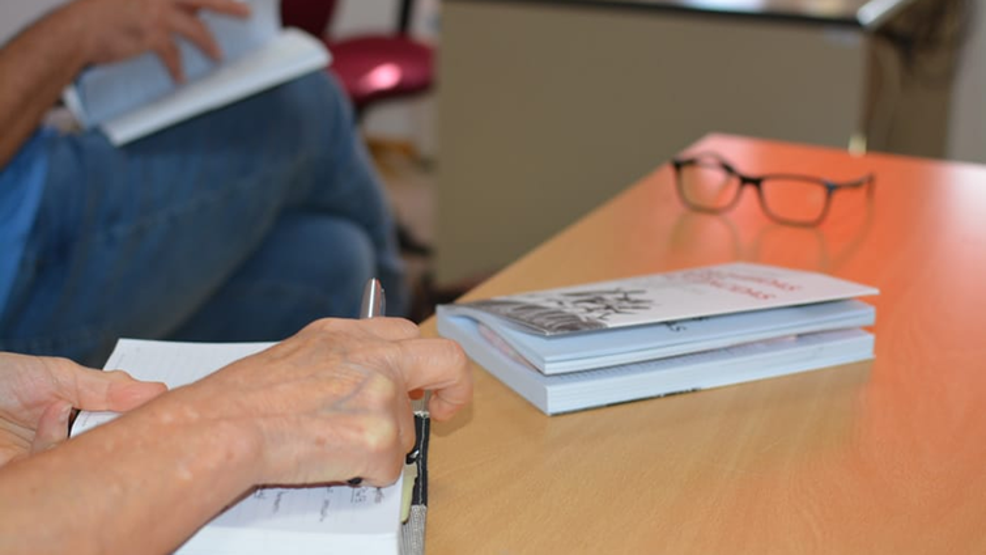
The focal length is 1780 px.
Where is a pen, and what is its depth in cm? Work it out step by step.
Pixel: (370, 312)
Endpoints: (355, 484), (375, 278)
Span in the image = √((375 - 355)² + (484 - 278)²) = 207 px
True span ≈ 9.5 cm
Depth = focal length × true span / span in the image = 1780 × 9.5 / 207 = 81.7 cm
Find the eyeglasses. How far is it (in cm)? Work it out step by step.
Pixel: (772, 190)
Endpoints: (675, 177), (868, 185)
Span in the image = √((868 - 675)² + (185 - 177)²) = 193 px
True span ≈ 13.0 cm
Depth = focal length × true span / span in the image = 1780 × 13.0 / 193 = 119.9 cm
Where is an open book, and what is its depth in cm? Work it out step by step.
Pixel: (662, 334)
Endpoints: (442, 334), (874, 314)
Span in the image = √((874 - 442)² + (334 - 314)²) = 432 px
True span ≈ 20.8 cm
Depth = focal length × true span / span in the image = 1780 × 20.8 / 432 = 85.7 cm
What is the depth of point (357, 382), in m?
0.716
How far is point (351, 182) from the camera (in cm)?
153.9
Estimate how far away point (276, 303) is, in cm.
147.3
